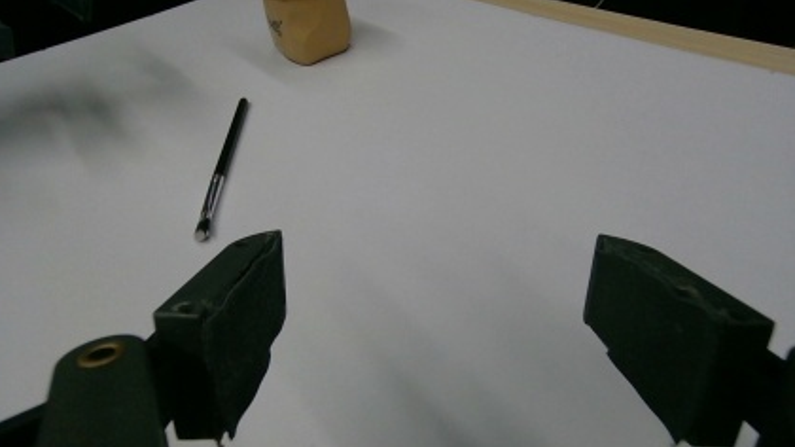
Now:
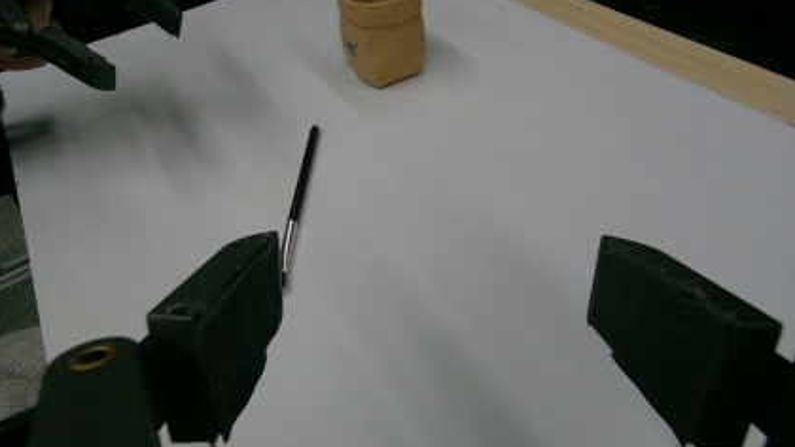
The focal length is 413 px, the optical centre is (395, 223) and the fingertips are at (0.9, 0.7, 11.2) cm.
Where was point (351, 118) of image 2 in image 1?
[279, 91]
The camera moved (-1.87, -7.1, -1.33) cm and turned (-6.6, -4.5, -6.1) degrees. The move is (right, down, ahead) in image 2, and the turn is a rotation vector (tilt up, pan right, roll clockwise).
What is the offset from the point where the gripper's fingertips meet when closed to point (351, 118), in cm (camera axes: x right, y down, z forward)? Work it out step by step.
In image 1: (279, 91)
Lens distortion: small
Corrected for the turn = (279, 91) rotated by (6.6, 4.5, 6.1) degrees = (326, 29)
Parallax in y = 29 − 118 = -89 px
Pixels from centre = 29 − 223 = -194 px
Depth = (focal length × move down − pixels from centre × move ahead) ÷ parallax = (413 × (-7.1) − (-194) × (-1.33)) ÷ (-89) = (-2932.3 − 258.02) ÷ (-89) = -3190.32 ÷ (-89) = 35.8 cm
Right of the camera = (x − centre x) × depth ÷ focal length = (351 − 395) × 35.8 ÷ 413 = -3.8 cm
Down from the camera = (y − centre y) × depth ÷ focal length = (118 − 223) × 35.8 ÷ 413 = -9.1 cm
From the fingertips = (right, down, depth) − fingertips = (-3.8, -9.1, 35.8) − (0.9, 0.7, 11.2) = (-4.7, -9.8, 24.6) cm
Between the fingers? no
